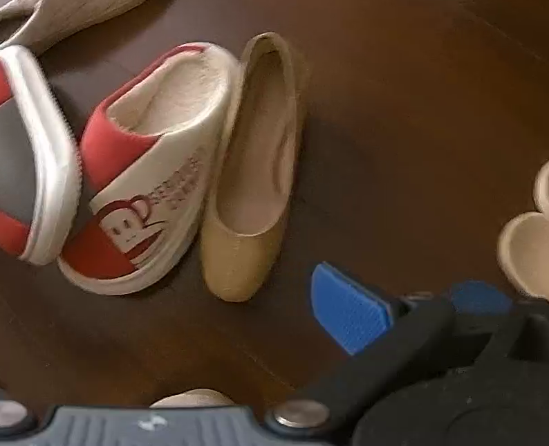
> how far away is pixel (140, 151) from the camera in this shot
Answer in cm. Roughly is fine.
40 cm.
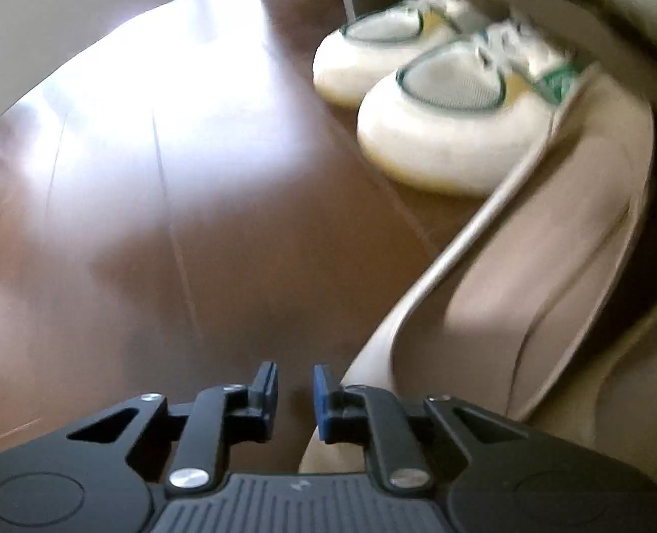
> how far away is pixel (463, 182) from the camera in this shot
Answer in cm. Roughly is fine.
26 cm.
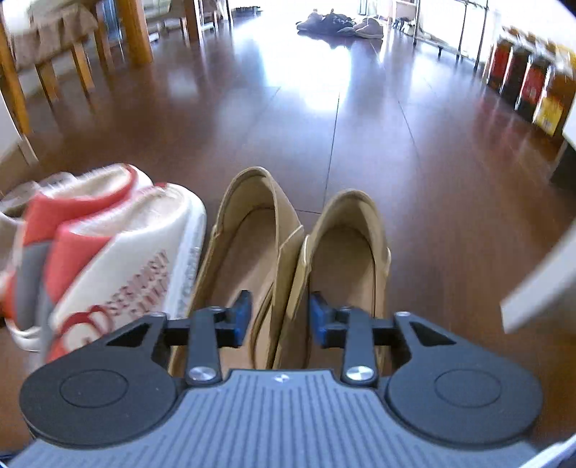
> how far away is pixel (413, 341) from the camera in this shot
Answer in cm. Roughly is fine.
7 cm.
